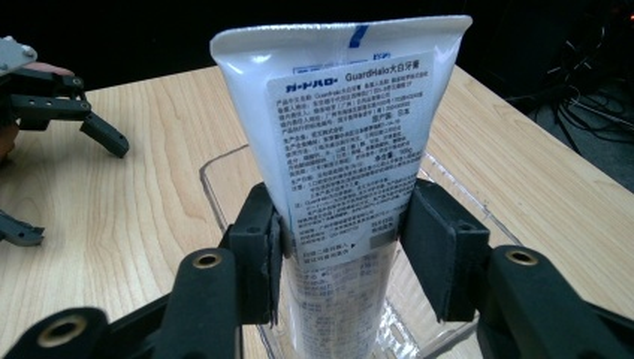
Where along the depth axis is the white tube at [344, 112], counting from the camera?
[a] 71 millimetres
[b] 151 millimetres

[a]

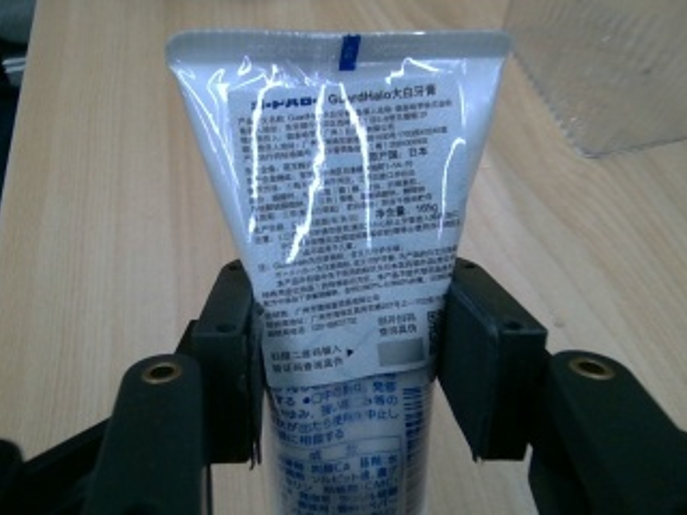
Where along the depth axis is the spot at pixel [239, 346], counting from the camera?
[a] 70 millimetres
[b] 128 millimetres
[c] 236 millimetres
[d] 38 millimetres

[a]

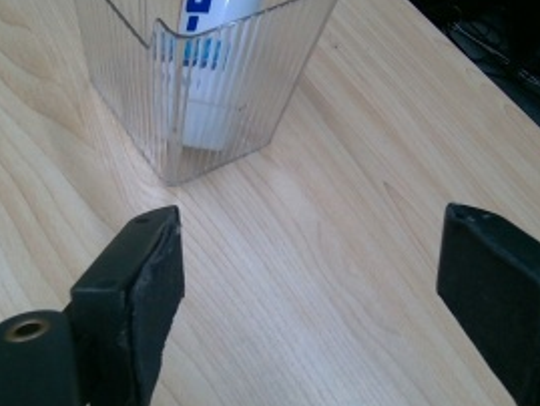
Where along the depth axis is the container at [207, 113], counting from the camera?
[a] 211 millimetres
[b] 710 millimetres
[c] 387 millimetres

[a]

